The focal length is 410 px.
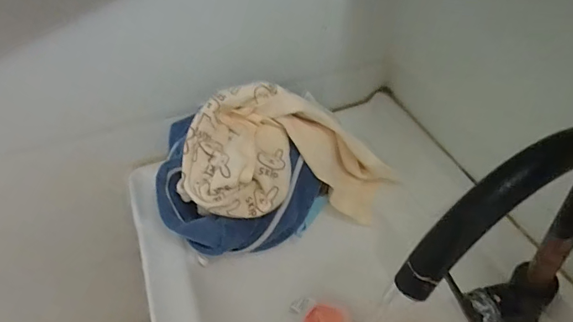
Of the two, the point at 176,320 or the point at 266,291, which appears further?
the point at 266,291

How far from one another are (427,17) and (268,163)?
35.7 centimetres

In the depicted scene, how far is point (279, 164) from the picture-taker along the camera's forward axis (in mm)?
504

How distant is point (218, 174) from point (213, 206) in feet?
0.126

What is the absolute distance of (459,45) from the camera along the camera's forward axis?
24.21 inches

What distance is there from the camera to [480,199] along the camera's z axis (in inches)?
9.13

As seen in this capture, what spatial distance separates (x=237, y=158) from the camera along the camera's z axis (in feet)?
1.557

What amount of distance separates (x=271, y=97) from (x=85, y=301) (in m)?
0.765

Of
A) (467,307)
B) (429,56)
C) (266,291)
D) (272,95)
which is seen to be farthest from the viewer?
(429,56)

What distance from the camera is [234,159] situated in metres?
0.473

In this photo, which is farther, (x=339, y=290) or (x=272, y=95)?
(x=339, y=290)

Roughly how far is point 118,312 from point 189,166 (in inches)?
28.40

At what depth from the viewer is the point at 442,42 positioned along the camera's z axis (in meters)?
0.633

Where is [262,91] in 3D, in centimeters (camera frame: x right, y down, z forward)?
(-3.0, -8.8, 51.9)

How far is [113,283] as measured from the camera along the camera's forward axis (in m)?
1.000

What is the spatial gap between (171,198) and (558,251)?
0.425 m

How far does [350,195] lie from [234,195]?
0.708 ft

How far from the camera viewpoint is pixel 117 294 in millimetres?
1016

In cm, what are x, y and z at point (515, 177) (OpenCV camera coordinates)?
(12.7, 0.9, 22.8)

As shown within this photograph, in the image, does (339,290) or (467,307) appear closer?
(467,307)

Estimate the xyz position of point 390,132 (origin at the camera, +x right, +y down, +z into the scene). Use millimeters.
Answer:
(175, -48, 689)

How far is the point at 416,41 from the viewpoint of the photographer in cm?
66.0

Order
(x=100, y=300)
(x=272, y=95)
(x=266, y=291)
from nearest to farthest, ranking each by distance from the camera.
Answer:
(x=272, y=95)
(x=266, y=291)
(x=100, y=300)
